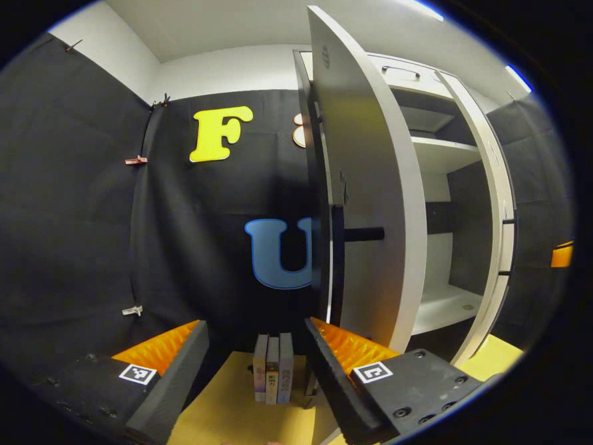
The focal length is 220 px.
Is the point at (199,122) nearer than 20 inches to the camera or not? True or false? False
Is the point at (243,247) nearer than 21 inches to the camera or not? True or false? False
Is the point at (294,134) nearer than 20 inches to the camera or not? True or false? False
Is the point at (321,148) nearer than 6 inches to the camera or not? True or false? False
